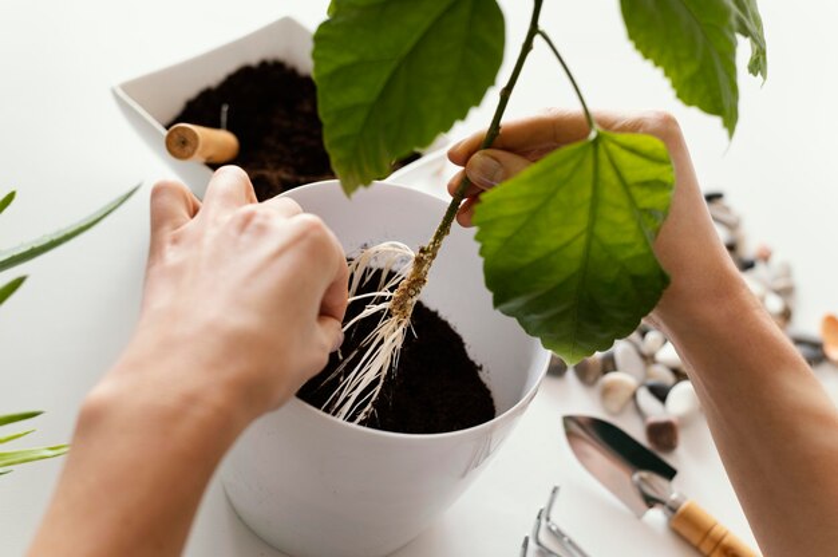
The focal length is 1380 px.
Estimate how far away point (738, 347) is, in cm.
66.1
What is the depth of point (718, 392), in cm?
67.3
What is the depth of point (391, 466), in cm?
58.9
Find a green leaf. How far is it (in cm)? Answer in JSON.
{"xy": [578, 241], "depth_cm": 53.5}
